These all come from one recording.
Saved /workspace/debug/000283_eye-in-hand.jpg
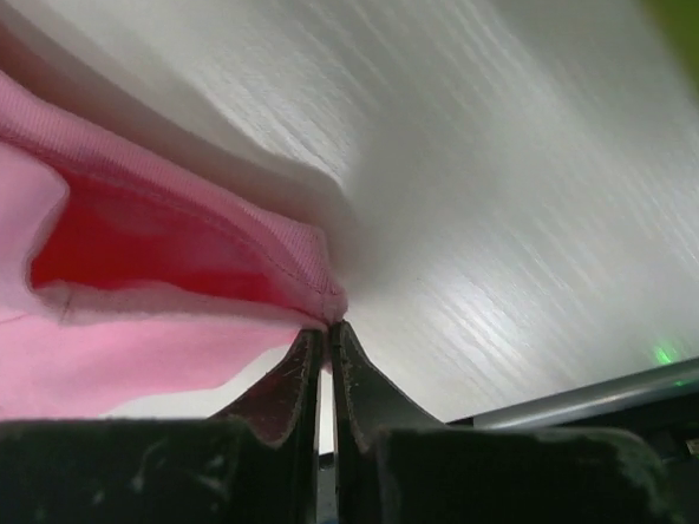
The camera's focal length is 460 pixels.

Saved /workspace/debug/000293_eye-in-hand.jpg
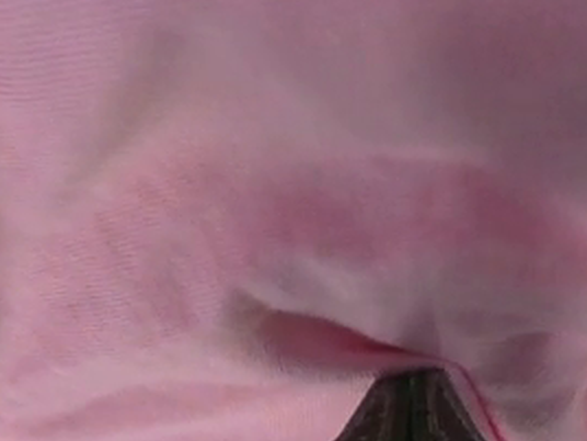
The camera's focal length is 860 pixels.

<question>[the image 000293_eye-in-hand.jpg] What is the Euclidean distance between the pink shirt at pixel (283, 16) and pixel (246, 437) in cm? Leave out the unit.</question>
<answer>8.0</answer>
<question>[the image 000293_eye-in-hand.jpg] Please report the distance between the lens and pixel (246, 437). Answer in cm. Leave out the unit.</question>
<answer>15.0</answer>
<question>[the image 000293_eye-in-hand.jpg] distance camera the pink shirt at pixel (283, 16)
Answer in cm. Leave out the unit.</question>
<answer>9.7</answer>
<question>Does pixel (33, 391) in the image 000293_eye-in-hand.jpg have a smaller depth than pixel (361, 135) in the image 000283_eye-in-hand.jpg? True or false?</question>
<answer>false</answer>
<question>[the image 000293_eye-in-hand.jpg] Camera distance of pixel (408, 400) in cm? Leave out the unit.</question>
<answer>12.0</answer>
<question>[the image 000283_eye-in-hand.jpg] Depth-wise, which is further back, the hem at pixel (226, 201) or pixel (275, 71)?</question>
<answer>hem at pixel (226, 201)</answer>
